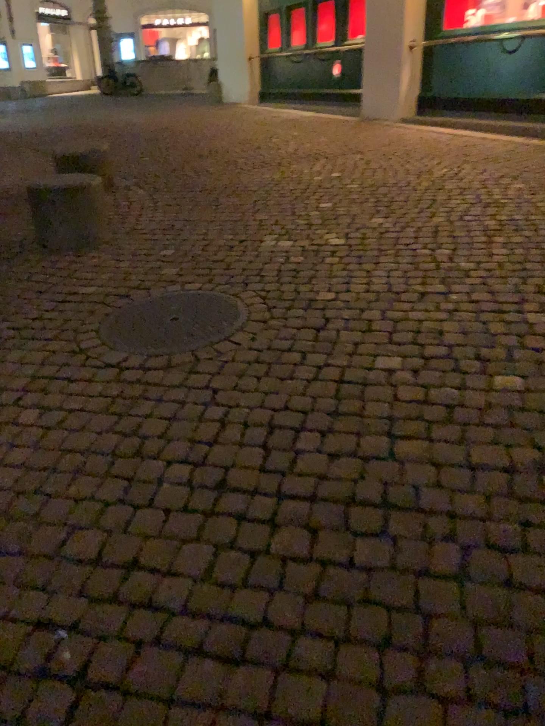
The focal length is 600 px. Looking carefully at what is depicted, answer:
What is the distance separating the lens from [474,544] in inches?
61.3

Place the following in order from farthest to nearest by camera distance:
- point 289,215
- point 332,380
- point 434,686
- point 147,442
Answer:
point 289,215 → point 332,380 → point 147,442 → point 434,686

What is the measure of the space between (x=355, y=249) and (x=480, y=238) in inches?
29.7

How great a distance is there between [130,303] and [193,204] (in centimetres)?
186

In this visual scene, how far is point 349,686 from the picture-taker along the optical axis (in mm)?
1250

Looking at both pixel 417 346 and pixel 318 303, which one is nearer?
pixel 417 346

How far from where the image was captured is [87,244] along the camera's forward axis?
4.02 m

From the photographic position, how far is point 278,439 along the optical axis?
2027mm

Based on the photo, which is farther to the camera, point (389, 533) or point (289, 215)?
point (289, 215)

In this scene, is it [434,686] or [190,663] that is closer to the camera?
[434,686]

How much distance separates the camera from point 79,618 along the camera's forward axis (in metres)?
1.46

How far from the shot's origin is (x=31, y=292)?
3391 mm

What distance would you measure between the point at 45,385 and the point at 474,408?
1687 millimetres

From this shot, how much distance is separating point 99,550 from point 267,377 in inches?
38.4

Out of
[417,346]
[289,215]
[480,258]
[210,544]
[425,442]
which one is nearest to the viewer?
[210,544]

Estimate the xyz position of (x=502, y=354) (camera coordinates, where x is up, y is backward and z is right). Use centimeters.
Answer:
(0, -234, 90)

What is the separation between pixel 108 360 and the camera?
103 inches

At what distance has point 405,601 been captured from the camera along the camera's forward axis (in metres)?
1.43

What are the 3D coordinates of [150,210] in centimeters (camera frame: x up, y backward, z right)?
(114, -469, -95)

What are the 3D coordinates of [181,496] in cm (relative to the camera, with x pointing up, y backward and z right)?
(-43, -183, -27)

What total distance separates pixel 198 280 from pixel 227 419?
1.37 m

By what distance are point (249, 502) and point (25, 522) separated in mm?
672

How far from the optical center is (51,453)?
2.08 m
